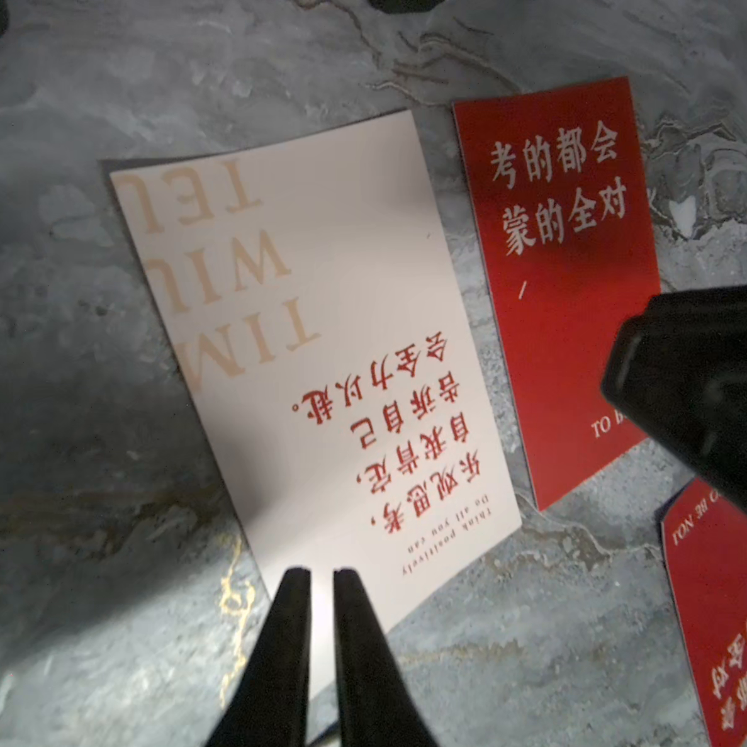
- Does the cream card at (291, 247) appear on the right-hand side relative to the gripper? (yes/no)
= No.
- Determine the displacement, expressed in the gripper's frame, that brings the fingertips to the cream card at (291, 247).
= Left: 1.0 centimeters, up: 5.9 centimeters, forward: 6.1 centimeters.
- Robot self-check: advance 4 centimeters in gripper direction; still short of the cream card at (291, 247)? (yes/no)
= Yes.
